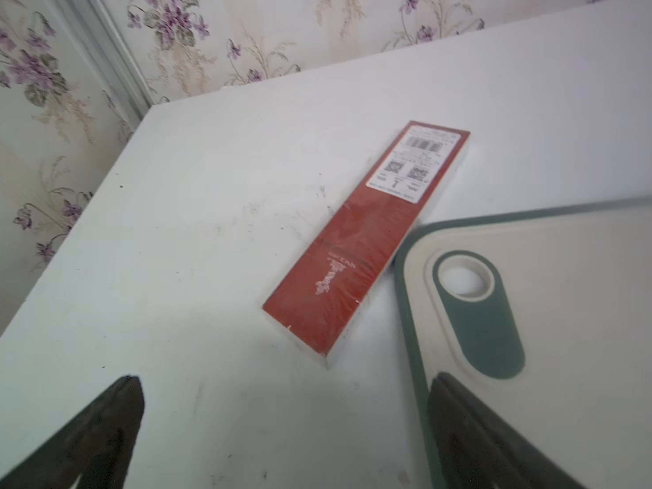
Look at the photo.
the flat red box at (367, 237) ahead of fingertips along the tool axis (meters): 0.114
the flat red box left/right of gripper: right
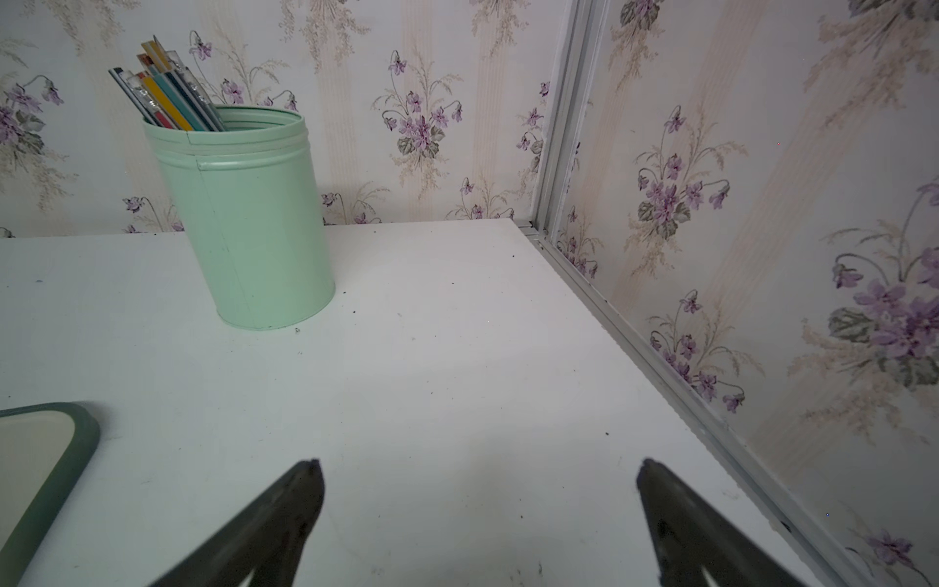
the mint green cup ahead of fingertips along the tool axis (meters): 0.183
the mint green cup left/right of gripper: left
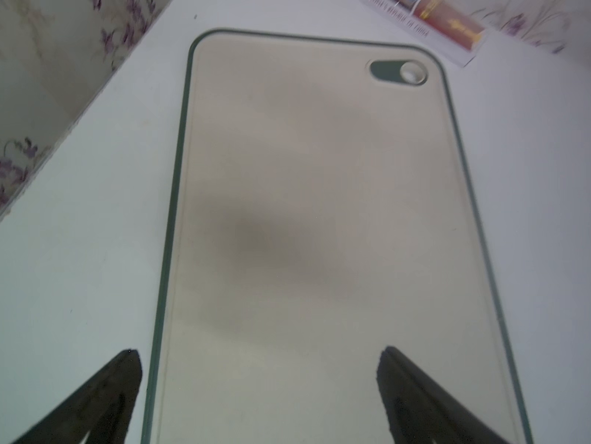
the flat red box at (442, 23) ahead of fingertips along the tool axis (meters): 0.337
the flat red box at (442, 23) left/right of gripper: right
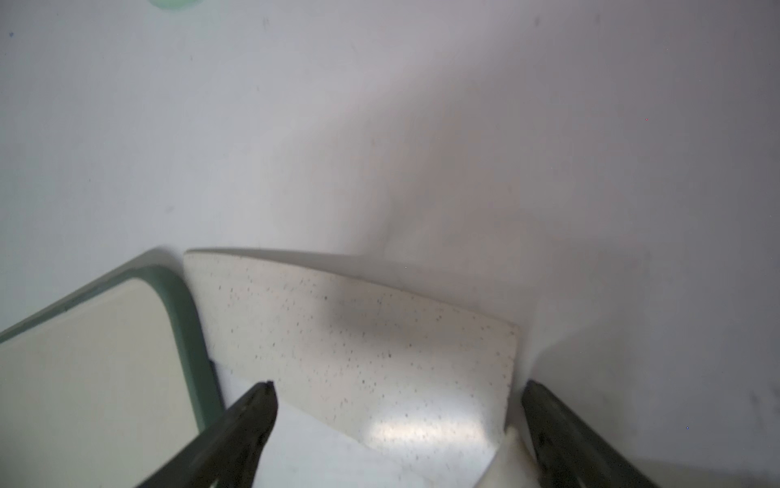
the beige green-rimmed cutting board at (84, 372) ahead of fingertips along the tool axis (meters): 0.078
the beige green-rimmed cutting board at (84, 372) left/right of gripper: left
